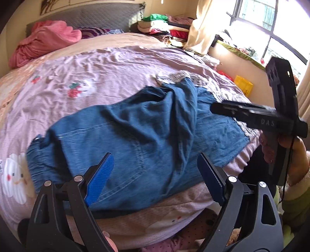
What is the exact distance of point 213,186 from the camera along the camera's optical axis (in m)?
0.07

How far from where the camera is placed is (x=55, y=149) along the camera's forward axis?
121 millimetres

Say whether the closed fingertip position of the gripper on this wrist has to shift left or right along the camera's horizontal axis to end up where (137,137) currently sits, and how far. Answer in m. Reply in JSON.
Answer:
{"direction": "left", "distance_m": 0.027}

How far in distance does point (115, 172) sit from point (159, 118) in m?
0.11

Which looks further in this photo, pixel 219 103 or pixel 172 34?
pixel 172 34

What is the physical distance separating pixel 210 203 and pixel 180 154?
0.392 feet

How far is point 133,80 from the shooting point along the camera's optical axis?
0.34 metres

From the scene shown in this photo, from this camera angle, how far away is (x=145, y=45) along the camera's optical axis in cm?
78.5

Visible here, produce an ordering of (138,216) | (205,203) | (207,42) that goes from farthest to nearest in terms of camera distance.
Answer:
(207,42) → (205,203) → (138,216)

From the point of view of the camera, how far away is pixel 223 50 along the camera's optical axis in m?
1.39

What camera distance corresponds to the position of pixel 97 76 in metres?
0.32

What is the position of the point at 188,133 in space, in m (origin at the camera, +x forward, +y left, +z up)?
(0.208, -0.060, -0.017)

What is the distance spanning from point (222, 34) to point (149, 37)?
133.5 centimetres

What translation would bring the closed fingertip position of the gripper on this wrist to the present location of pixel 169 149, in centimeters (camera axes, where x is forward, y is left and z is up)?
(6.2, -2.5, -0.7)

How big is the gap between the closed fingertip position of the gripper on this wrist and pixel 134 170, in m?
0.05

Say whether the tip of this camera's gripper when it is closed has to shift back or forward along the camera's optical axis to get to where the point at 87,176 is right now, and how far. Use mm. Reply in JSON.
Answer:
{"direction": "back", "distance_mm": 59}

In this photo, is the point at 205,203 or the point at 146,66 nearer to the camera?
the point at 205,203

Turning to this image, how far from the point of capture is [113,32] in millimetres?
1327

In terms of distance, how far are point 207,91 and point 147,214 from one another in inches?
14.80

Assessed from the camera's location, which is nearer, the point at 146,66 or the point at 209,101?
the point at 209,101

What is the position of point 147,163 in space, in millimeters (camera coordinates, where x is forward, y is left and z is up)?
(169, 11, -59)

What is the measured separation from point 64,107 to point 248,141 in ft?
1.51

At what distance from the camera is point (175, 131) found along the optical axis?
213mm

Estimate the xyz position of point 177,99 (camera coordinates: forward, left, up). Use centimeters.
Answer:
(23.7, -4.6, 4.9)

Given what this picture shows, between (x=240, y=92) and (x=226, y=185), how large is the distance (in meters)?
0.58

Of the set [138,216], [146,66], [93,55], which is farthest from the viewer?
[93,55]

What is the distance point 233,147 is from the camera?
0.719ft
